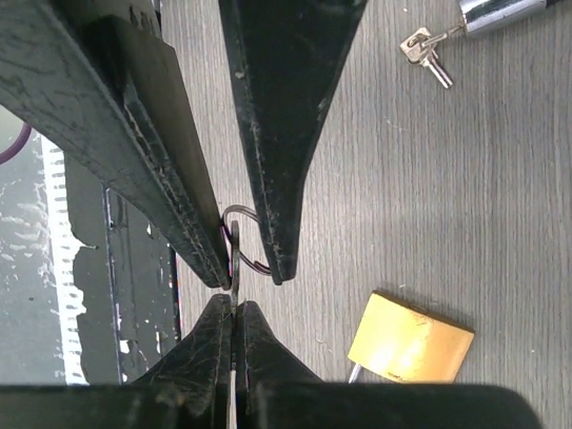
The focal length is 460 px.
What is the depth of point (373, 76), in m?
0.295
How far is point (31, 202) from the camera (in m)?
0.422
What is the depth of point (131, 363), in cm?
40.3
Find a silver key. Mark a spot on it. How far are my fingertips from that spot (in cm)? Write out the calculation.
Where the fingertips would meet: at (235, 306), depth ~ 14.9 cm
Silver key: at (420, 55), depth ~ 27.9 cm
Forward = object depth - fingertip depth = 27.9 - 14.9 = 13.0 cm
Right of the fingertips ~ 11.1 cm
Down from the fingertips ~ -13.9 cm
Distance = sqrt(forward**2 + right**2 + down**2) = sqrt(13.0**2 + 11.1**2 + (-13.9)**2) = 22.0 cm
